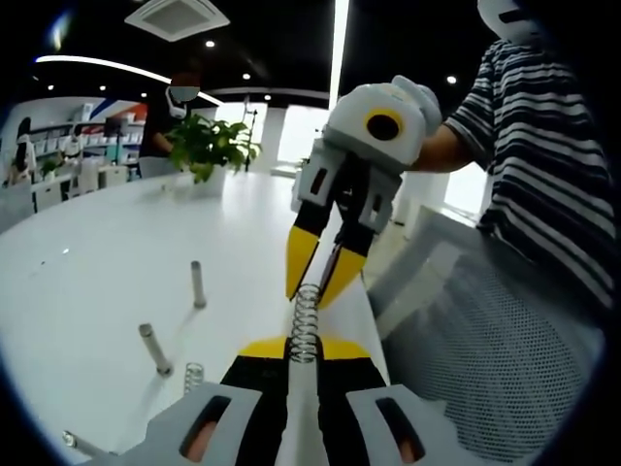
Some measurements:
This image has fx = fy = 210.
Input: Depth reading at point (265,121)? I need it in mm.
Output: Approximately 4298 mm
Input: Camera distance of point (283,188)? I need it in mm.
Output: Approximately 1164 mm
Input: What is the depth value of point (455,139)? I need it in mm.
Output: Approximately 247 mm
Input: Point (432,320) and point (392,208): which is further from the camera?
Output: Point (432,320)
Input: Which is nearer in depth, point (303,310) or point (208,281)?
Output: Point (303,310)
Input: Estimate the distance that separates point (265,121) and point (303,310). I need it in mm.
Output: Approximately 5183 mm
